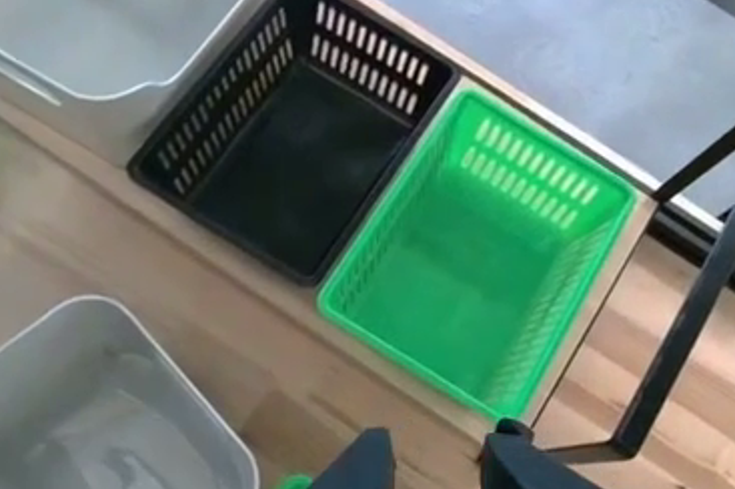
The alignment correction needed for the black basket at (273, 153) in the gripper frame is 0.08 meters to the left and 0.02 meters up.
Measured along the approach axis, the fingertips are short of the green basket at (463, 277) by 0.30 meters.
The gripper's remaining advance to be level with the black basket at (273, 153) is 0.36 meters.
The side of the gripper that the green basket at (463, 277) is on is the right.
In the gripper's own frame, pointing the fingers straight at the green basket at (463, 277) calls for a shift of 0.04 meters to the right and 0.05 meters down.
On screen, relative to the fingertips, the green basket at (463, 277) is higher.
